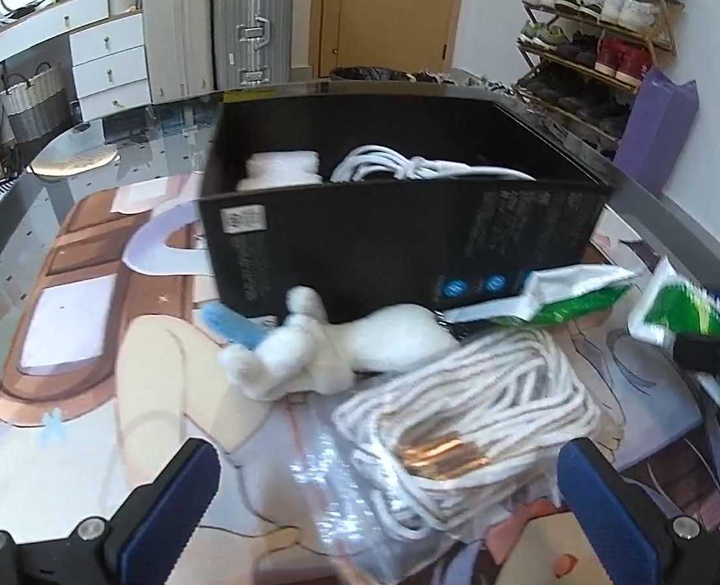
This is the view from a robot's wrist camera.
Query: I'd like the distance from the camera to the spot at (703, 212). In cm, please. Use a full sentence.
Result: The camera sees the spot at (703, 212) at a depth of 109.1 cm.
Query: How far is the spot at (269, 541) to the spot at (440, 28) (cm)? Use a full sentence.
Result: The spot at (269, 541) and the spot at (440, 28) sit about 276.9 cm from each other.
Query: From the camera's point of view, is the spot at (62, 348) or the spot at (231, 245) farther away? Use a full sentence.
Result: Given the spot at (231, 245) and the spot at (62, 348), the farther one from the lens is the spot at (62, 348).
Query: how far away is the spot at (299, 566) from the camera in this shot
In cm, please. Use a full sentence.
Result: Measured from the camera, the spot at (299, 566) is 10.7 cm away.
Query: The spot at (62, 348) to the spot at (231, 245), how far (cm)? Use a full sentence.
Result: A string stretched from the spot at (62, 348) to the spot at (231, 245) would measure 11.9 cm.
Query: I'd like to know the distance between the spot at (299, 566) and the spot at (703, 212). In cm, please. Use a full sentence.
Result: The 3D distance between the spot at (299, 566) and the spot at (703, 212) comes to 168.4 cm.
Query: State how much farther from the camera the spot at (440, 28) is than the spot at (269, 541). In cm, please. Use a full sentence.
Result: With the spot at (269, 541) set to zero depth, the spot at (440, 28) sits at 205.0 cm.
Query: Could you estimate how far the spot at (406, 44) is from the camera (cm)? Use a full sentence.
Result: The photo places the spot at (406, 44) at a depth of 218.9 cm.
